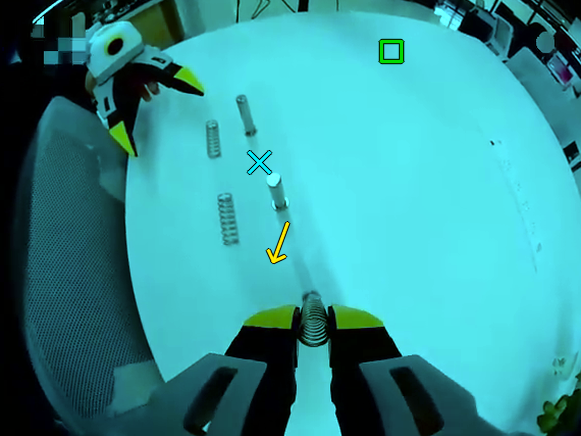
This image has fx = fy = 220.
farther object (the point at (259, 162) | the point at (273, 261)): The point at (259, 162).
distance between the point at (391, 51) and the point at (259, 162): 37.2 cm.
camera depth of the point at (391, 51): 30.7 cm.
